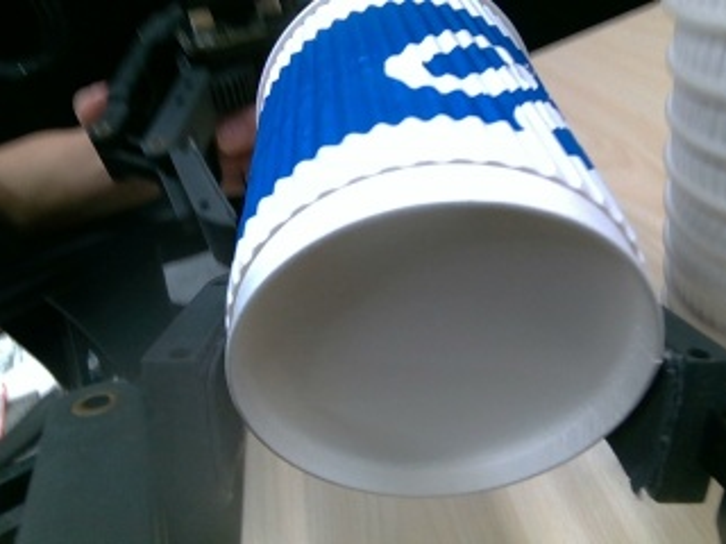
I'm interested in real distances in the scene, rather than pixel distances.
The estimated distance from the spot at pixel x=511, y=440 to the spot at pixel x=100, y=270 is 417 mm.
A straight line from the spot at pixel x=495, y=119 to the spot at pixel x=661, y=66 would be 408 mm long.
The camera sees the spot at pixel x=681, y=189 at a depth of 135 mm.
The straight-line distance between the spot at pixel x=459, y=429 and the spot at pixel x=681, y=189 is 106 mm.
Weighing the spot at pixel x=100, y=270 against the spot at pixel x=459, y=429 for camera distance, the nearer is the spot at pixel x=459, y=429.
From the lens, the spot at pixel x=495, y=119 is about 60 mm away.
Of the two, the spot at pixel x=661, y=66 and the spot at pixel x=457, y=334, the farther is the spot at pixel x=661, y=66.
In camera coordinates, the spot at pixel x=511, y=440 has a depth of 76 mm.
